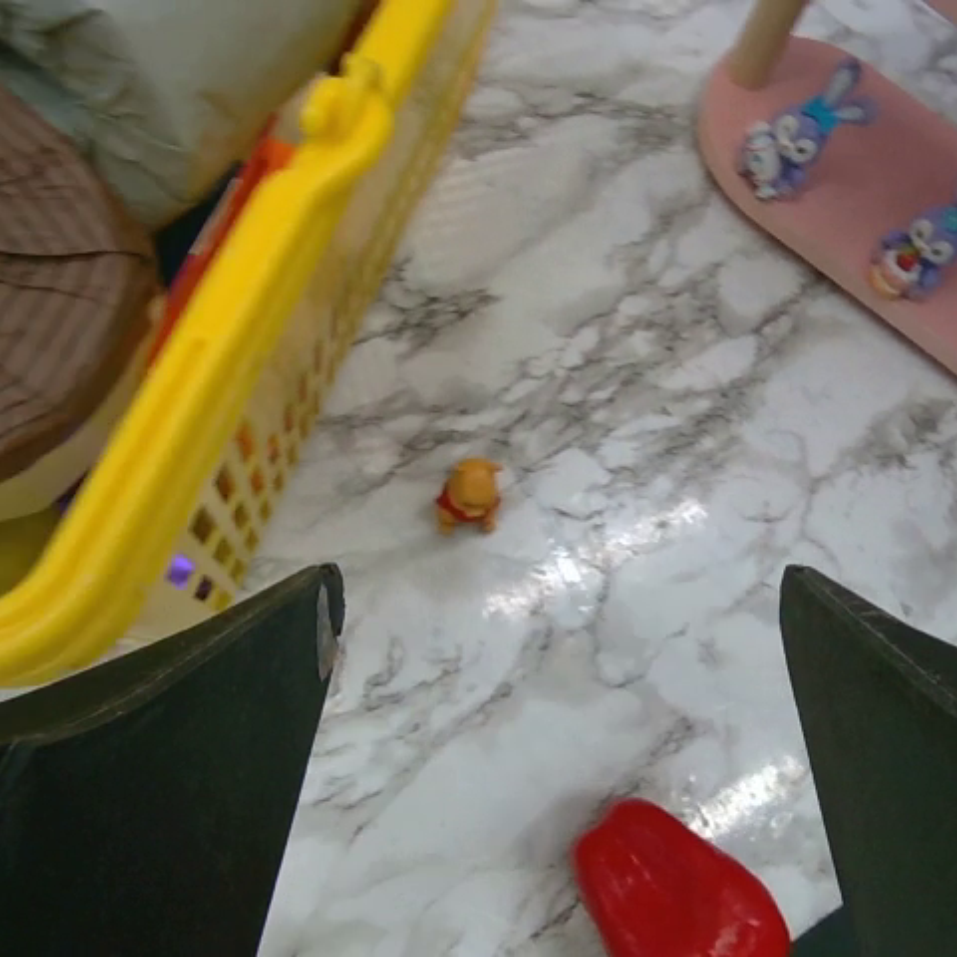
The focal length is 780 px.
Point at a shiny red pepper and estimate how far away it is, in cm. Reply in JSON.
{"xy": [662, 896], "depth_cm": 31.8}
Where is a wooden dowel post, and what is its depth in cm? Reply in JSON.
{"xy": [752, 48], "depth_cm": 50.2}
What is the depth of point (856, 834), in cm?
10.9
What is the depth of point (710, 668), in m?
0.418
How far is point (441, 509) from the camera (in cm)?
39.3
